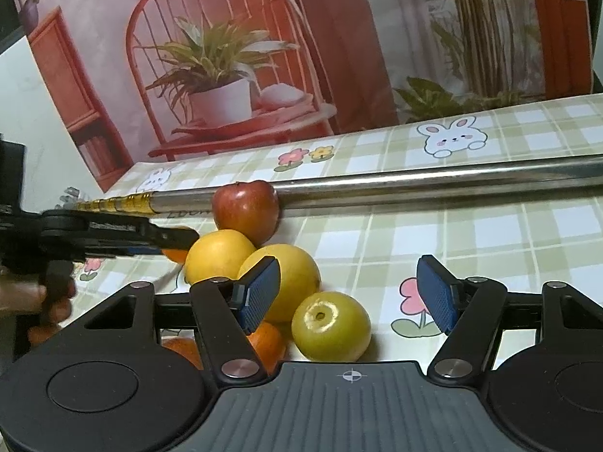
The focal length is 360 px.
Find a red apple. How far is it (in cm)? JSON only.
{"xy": [244, 207], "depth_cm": 29.8}
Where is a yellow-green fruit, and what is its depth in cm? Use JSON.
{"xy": [330, 325], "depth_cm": 19.2}
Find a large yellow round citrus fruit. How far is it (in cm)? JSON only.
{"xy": [301, 279], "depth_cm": 22.8}
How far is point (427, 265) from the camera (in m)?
0.124
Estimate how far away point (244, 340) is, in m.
0.068
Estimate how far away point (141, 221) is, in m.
0.250
